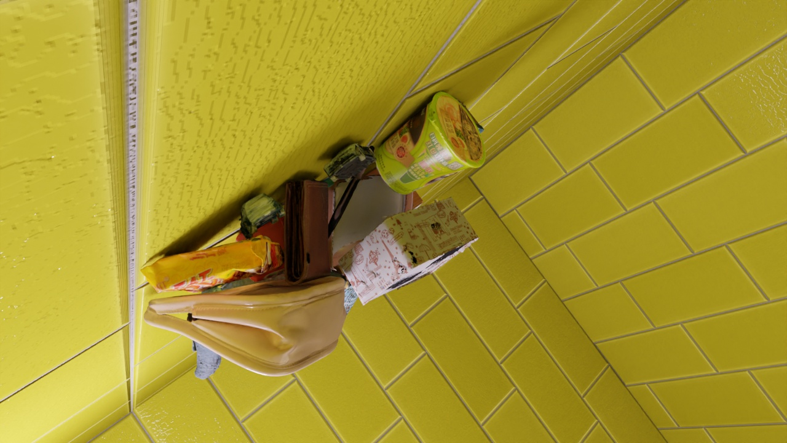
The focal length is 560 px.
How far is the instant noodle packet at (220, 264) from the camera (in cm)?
60.7
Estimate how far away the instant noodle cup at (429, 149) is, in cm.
77.2
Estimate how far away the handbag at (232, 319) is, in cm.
68.9
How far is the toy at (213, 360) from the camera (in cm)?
85.9
